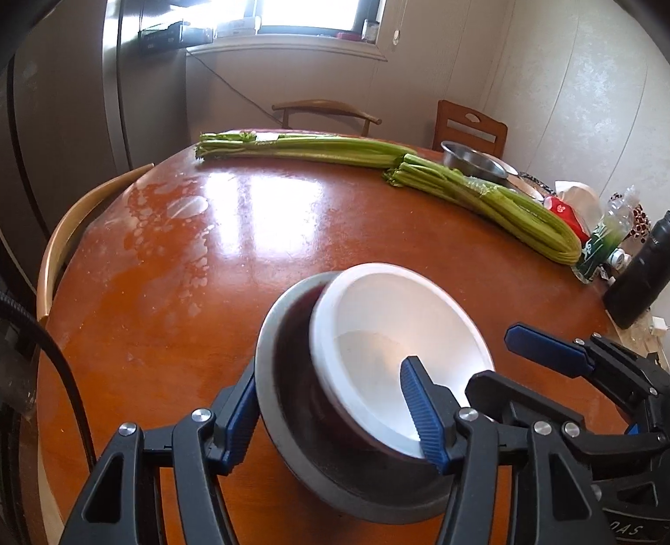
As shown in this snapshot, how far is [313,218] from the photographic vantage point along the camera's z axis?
336 millimetres

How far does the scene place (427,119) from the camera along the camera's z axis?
1.199 metres

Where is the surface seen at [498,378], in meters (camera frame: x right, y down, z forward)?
(0.063, 0.040, 0.084)

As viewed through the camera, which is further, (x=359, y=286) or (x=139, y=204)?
(x=139, y=204)

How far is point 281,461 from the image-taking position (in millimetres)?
144

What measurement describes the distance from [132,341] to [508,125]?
5.141ft

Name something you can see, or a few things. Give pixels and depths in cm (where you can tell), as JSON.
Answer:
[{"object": "grey-rimmed dark bowl", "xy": [297, 428]}, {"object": "white bowl", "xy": [397, 336], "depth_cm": 15.8}, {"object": "round brown table", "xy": [253, 231], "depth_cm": 30.2}]

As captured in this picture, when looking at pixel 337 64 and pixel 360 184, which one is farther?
pixel 337 64

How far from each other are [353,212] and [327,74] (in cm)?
104.9

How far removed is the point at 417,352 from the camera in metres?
0.157

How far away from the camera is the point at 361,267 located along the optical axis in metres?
0.139

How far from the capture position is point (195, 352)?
18.8 cm

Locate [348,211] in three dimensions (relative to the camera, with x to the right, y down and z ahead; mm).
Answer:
(19, -84, 361)

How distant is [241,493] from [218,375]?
0.294ft

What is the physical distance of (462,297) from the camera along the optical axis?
279mm

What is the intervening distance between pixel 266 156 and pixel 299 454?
470 millimetres

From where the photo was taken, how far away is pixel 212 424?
68 mm

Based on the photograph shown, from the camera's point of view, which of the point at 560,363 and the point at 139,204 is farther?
the point at 139,204
